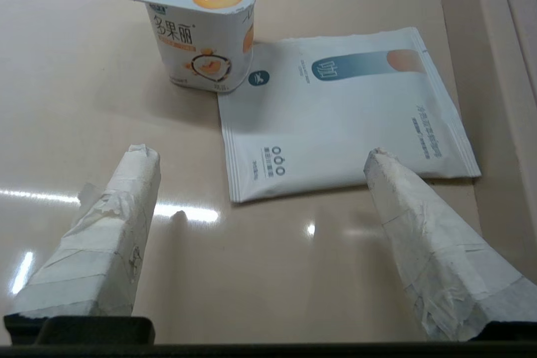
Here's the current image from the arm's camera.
Planning a pinch grasp on the flat white sachet: how wide is it (inches)? No need to be exact. Number only.
5

Estimate how far from the lens the flat white sachet is. I need it in inches. No need to be exact. Number only.
7

